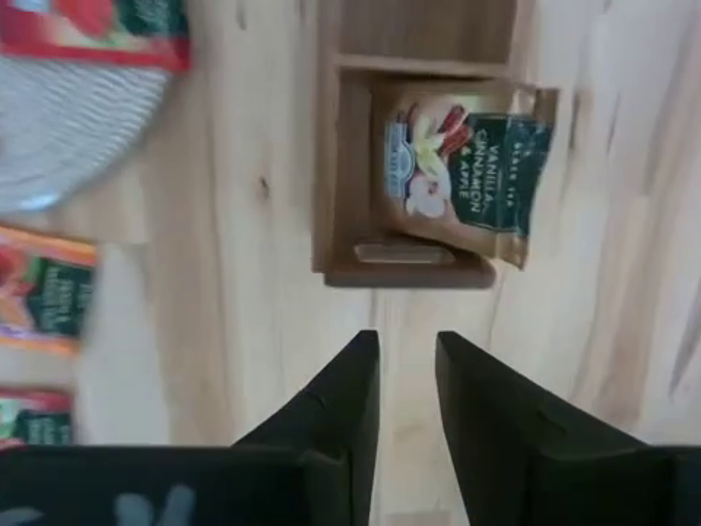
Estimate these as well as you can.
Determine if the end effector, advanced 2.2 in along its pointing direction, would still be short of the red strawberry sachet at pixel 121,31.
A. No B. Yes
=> B.
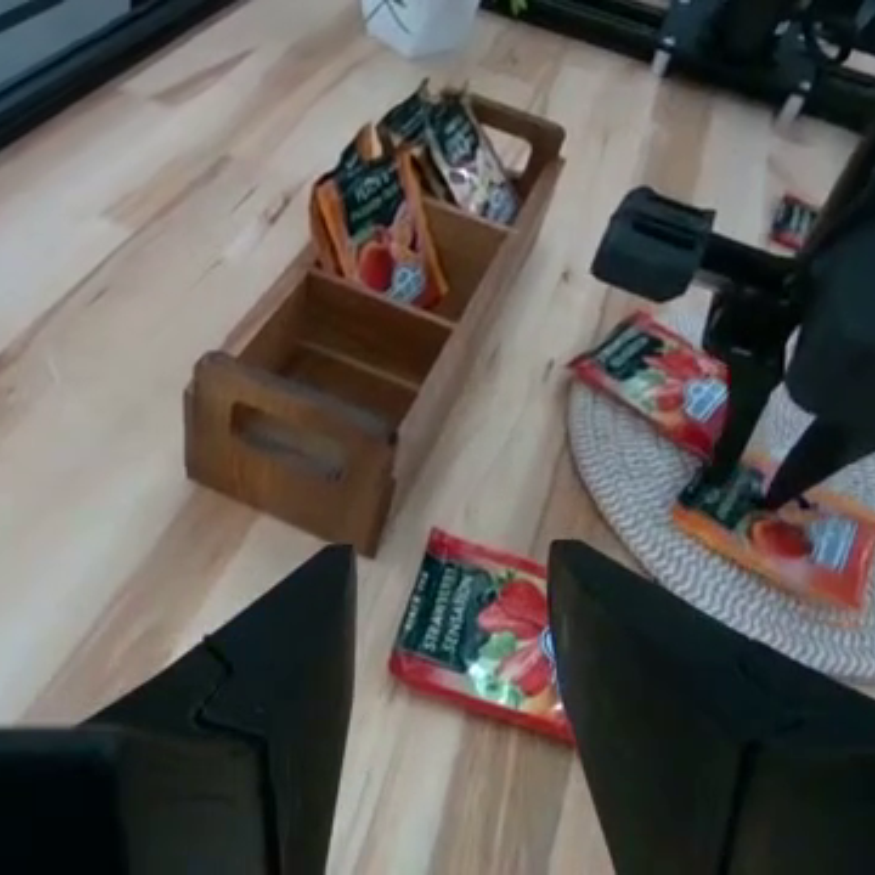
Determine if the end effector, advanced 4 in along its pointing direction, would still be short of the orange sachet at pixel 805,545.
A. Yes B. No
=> A.
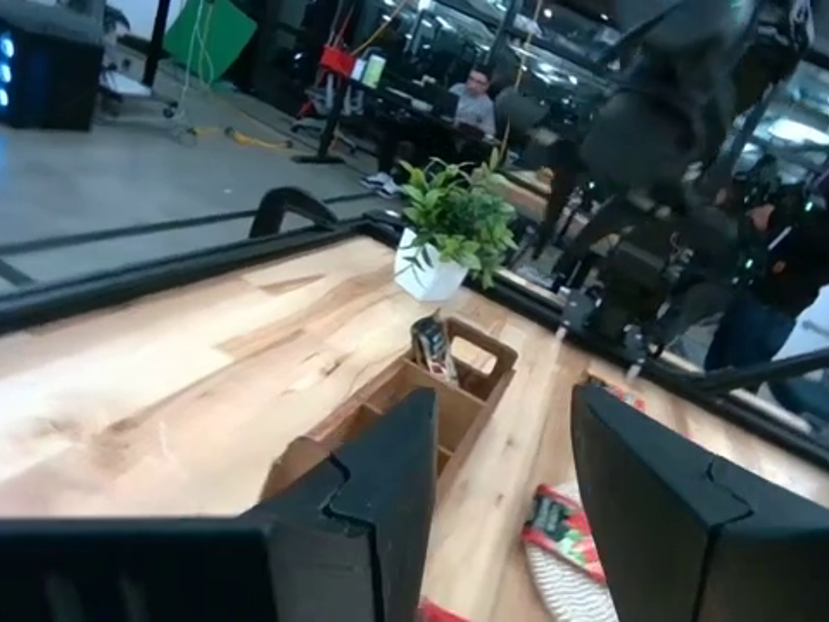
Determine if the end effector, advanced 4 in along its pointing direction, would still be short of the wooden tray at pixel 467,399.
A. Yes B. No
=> A.
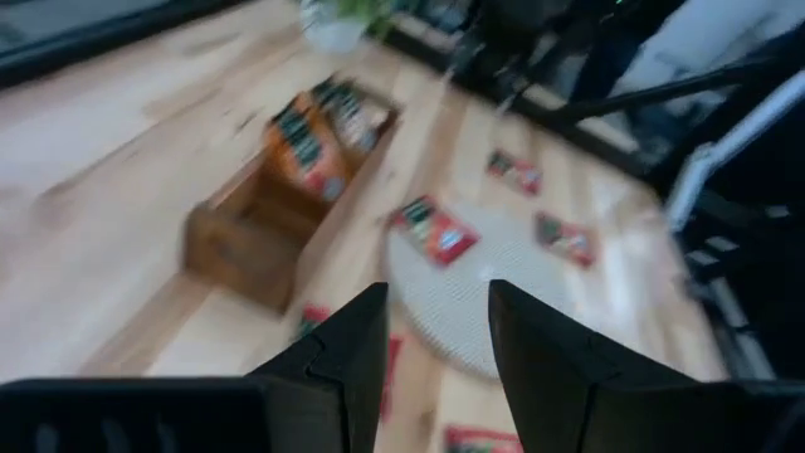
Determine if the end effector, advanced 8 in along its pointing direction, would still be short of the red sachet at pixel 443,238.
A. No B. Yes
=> B.
